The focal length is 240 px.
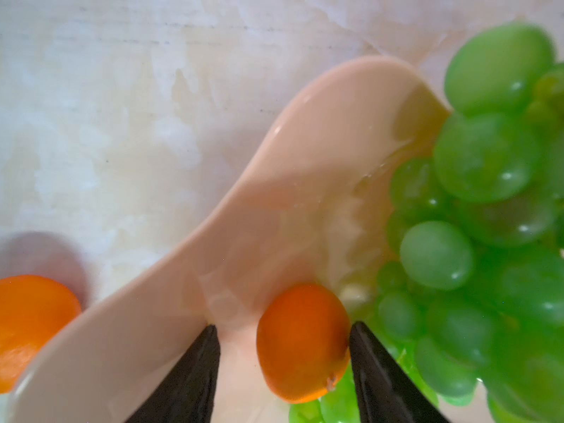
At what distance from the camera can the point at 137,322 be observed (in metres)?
0.07

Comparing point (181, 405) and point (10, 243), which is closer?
point (181, 405)

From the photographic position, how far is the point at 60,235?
0.12 metres

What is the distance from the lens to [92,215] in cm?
11.6

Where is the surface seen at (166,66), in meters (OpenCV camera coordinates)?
(-0.054, -0.064, 0.110)

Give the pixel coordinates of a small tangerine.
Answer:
(299, 344)

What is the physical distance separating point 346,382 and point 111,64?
168mm

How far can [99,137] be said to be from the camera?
0.11 metres

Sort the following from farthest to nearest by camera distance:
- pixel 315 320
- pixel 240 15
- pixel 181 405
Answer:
1. pixel 240 15
2. pixel 315 320
3. pixel 181 405

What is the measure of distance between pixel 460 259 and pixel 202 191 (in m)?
0.11

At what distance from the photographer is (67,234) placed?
0.12 meters

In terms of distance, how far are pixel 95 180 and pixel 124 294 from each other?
3.06 inches

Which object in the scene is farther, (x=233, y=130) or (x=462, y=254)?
(x=233, y=130)

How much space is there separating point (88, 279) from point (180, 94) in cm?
9.6

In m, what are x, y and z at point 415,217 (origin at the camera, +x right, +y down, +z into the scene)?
(0.042, 0.002, 0.075)

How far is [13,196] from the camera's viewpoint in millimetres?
111

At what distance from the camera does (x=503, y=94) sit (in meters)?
0.05

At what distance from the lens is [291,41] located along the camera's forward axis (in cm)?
11.4
